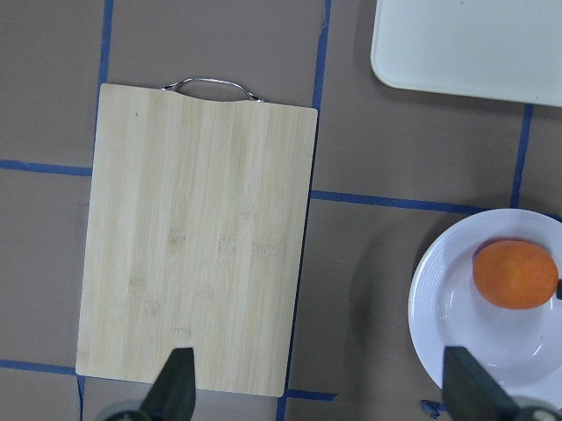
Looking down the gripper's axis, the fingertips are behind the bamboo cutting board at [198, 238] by 30 cm.
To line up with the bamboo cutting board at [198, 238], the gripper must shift left.
